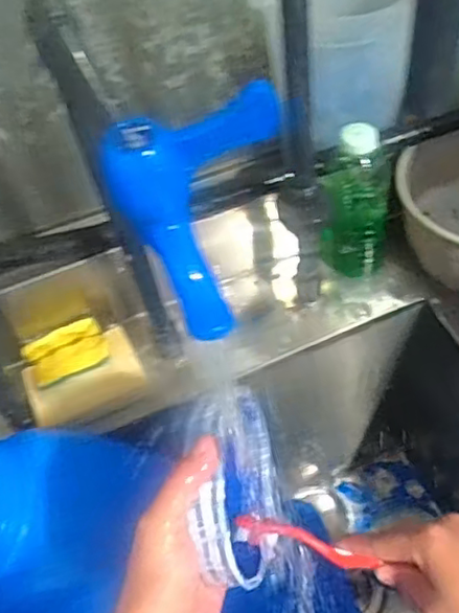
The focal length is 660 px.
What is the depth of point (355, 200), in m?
0.631
